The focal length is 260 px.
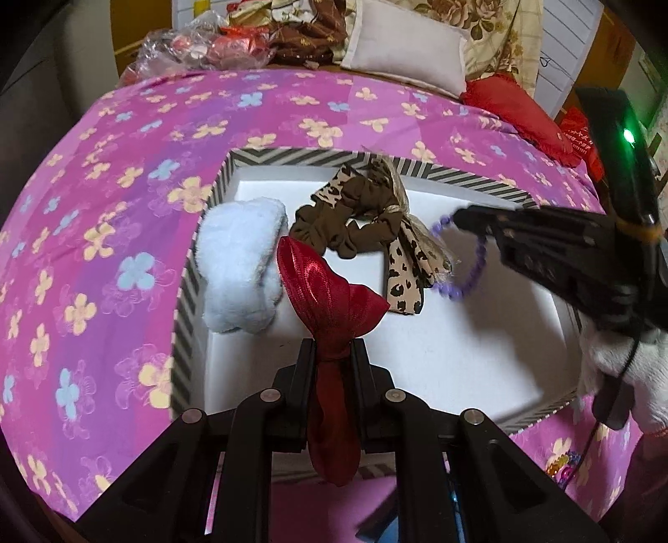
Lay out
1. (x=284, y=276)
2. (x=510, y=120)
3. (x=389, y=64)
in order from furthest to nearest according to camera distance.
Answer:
(x=389, y=64) → (x=510, y=120) → (x=284, y=276)

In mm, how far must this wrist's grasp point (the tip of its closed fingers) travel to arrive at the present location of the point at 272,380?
45

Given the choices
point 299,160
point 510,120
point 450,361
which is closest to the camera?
point 450,361

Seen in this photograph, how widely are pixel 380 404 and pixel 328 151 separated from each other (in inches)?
7.58

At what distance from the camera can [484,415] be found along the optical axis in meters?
0.063

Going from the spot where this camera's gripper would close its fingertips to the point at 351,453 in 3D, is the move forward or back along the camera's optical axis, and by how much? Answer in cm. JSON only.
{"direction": "back", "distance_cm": 4.0}

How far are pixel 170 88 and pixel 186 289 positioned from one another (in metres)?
0.548

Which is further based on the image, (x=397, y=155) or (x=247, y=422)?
(x=397, y=155)

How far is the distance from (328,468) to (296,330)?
0.287 ft

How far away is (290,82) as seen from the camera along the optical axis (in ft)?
1.228

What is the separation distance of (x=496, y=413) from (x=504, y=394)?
0.017m

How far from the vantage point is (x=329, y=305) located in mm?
116

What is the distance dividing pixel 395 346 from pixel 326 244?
8.4 cm

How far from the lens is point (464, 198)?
24.4cm

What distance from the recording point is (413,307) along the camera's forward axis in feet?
0.527

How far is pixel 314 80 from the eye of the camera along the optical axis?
0.391 metres

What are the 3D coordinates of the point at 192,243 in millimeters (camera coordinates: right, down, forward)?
(-84, -22, 134)

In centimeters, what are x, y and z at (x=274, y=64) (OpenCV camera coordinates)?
(-17.2, -61.8, 52.8)

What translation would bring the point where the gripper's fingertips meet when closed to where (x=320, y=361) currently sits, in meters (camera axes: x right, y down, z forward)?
(-0.006, 0.001, -0.021)

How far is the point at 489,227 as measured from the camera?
0.146 metres

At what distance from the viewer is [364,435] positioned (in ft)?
0.224

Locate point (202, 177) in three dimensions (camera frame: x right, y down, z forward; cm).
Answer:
(-12.9, -10.1, 21.3)

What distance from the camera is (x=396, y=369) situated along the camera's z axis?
6.07 inches

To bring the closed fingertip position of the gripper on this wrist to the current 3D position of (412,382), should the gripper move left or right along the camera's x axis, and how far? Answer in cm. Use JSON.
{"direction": "right", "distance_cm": 5.0}

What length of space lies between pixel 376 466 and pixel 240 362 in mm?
98

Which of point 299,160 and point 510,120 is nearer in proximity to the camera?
point 299,160

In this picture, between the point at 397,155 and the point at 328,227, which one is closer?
the point at 328,227
